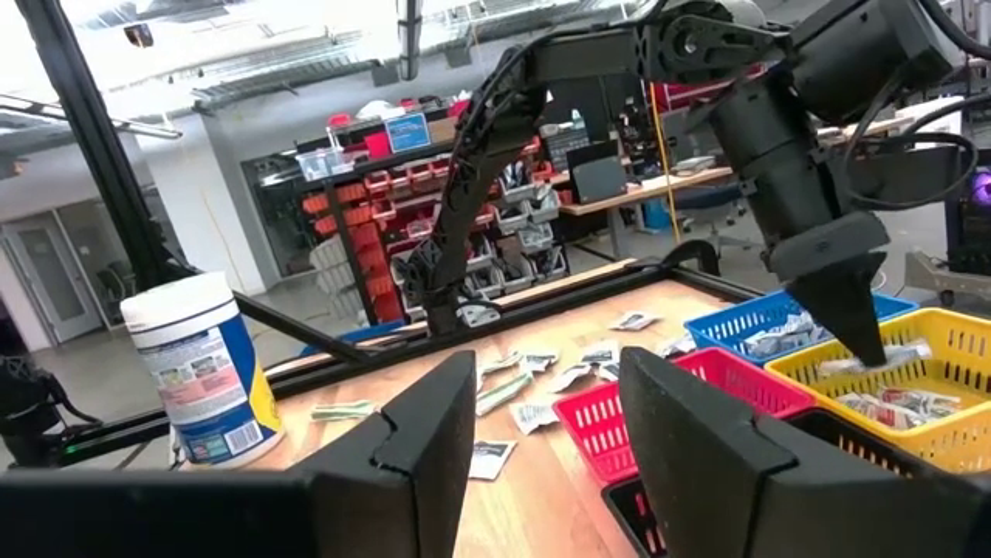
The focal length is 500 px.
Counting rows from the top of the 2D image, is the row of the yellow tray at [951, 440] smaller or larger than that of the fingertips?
The row number is larger for the yellow tray at [951, 440].
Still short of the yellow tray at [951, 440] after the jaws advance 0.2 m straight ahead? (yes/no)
no
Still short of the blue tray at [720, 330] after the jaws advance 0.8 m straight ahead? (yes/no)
no
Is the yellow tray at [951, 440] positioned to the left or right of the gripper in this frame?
Right, I think.
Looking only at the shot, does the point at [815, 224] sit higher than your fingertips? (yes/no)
Yes.
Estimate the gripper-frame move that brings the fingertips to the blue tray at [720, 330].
Move 20.6 cm to the right, 15.9 cm down and 34.5 cm forward.
